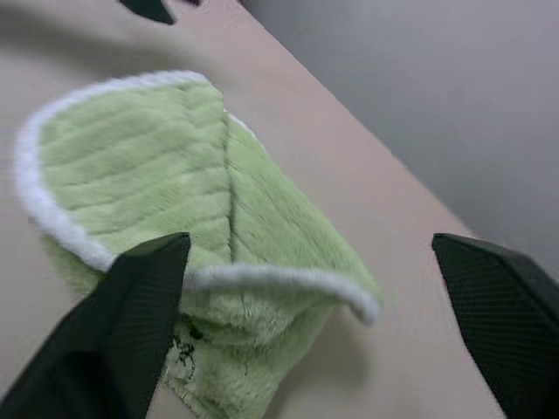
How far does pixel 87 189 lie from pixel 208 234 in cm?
5.4

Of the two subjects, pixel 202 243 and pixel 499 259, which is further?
pixel 202 243

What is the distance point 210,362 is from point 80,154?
0.102 meters

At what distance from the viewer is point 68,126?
15.5cm

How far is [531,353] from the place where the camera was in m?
0.064

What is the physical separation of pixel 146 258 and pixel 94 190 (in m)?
0.079

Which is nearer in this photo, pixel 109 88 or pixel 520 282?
pixel 520 282

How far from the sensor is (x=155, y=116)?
0.540ft

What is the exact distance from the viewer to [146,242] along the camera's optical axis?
0.089m

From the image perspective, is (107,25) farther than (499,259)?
Yes

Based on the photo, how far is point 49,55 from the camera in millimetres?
255

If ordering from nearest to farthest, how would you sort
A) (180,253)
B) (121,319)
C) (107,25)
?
(121,319) < (180,253) < (107,25)

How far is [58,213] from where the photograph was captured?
0.127 meters

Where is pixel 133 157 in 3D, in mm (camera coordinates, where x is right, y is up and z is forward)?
(-62, 23, 151)

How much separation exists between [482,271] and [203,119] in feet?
0.470

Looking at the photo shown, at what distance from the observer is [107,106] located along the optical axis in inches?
6.42

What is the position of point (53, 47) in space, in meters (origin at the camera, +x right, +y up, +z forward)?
(-0.171, 0.125, 0.263)

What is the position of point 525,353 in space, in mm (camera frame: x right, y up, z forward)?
(48, -28, 66)

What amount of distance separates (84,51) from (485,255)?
0.315m

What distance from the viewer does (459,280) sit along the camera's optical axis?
87 mm

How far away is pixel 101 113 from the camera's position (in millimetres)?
161

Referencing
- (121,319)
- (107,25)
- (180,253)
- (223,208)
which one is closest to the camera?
(121,319)

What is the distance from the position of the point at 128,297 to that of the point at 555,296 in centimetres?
8.0
